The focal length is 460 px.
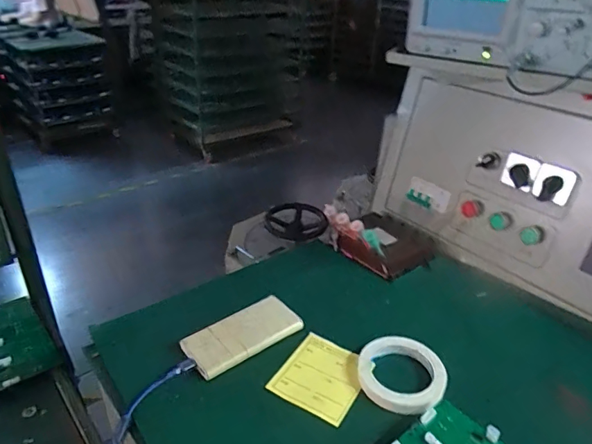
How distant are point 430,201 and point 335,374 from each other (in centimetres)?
38.6

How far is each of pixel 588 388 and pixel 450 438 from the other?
0.23 meters

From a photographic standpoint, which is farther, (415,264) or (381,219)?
(381,219)

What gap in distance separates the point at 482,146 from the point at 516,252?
17.8cm

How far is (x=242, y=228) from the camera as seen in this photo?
1245 millimetres

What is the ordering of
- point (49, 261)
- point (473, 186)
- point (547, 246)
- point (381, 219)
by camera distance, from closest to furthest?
1. point (547, 246)
2. point (473, 186)
3. point (381, 219)
4. point (49, 261)

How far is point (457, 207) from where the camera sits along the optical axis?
77.0cm

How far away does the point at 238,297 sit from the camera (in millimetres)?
668

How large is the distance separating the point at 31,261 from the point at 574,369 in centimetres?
99.1

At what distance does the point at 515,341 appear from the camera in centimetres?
62.5

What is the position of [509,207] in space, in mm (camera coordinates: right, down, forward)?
(324, -23, 697)

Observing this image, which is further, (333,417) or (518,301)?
(518,301)

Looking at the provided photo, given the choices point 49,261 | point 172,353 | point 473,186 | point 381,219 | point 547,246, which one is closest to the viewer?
point 172,353

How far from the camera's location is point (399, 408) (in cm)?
51.2

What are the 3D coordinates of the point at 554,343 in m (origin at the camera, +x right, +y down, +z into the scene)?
(0.349, 0.164, 0.619)

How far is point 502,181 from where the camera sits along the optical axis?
27.51 inches

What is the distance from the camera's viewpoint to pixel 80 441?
71.5 centimetres

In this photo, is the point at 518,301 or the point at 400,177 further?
the point at 400,177

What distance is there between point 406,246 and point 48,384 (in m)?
0.66

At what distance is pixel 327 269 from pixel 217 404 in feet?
0.92

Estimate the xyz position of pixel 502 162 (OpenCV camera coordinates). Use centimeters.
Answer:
(31.4, -9.0, 69.9)

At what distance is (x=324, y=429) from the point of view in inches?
19.84

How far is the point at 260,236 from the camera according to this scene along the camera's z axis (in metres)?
1.19
